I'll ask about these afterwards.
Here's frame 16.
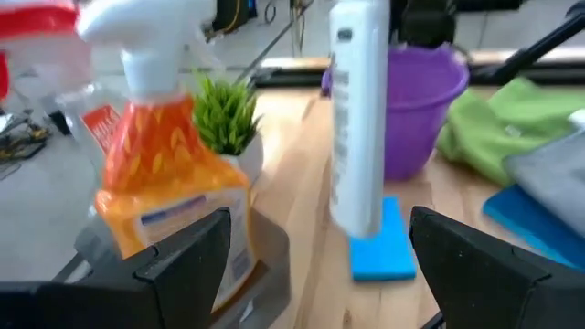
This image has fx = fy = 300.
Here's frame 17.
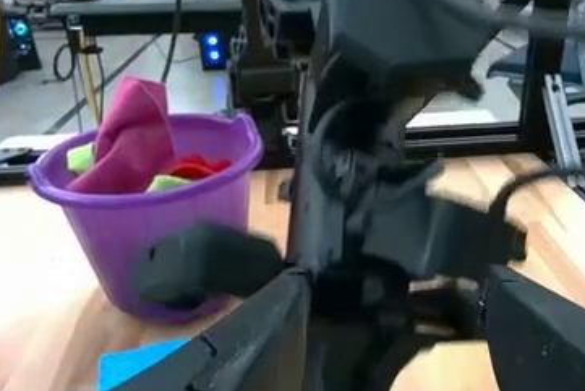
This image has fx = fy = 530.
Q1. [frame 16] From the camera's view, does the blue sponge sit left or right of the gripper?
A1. Right

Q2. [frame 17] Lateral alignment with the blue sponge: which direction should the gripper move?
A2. Left

